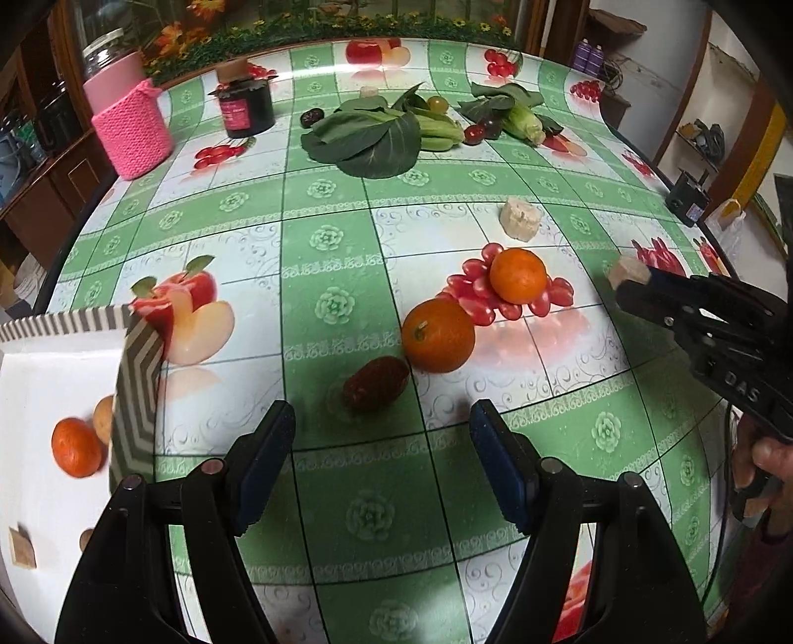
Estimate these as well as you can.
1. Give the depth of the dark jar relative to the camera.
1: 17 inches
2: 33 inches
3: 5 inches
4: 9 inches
4: 9 inches
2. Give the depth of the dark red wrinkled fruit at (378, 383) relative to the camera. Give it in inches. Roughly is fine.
5 inches
